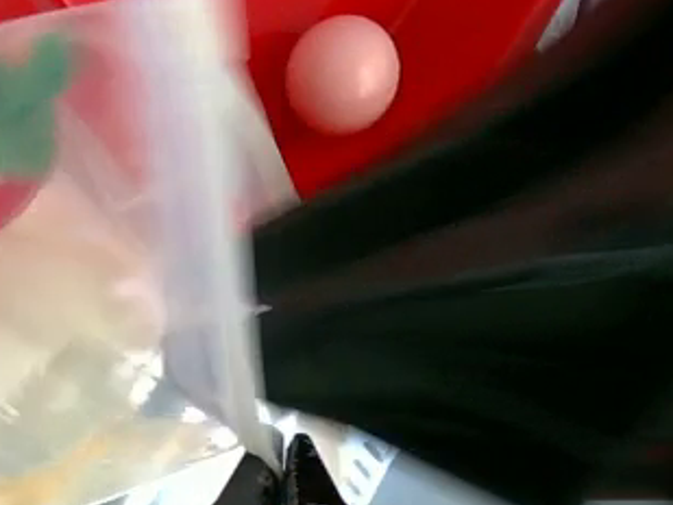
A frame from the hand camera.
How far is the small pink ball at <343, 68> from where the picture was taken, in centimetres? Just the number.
35.5
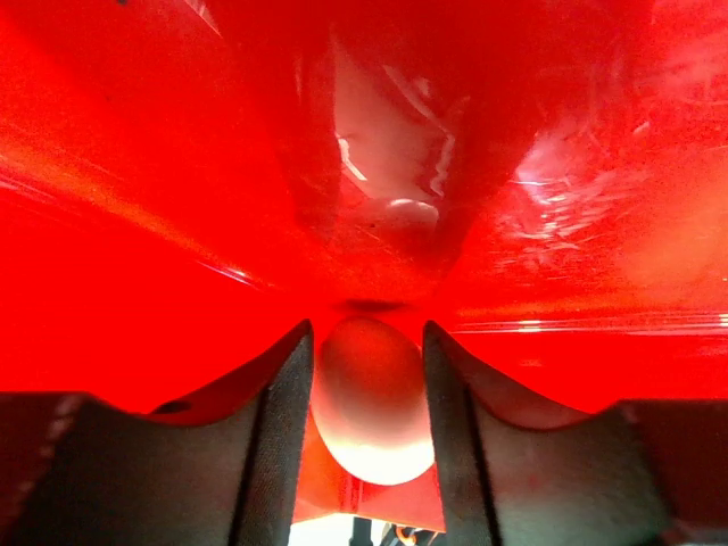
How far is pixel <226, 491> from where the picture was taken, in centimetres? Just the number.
7.1
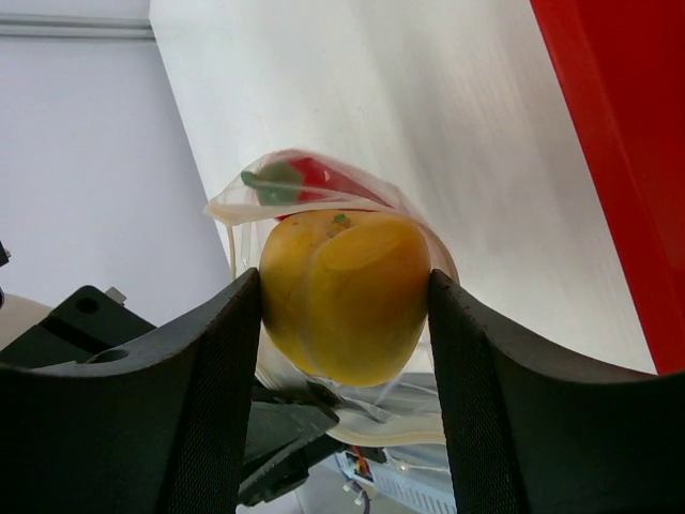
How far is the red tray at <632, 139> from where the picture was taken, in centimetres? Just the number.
15.0
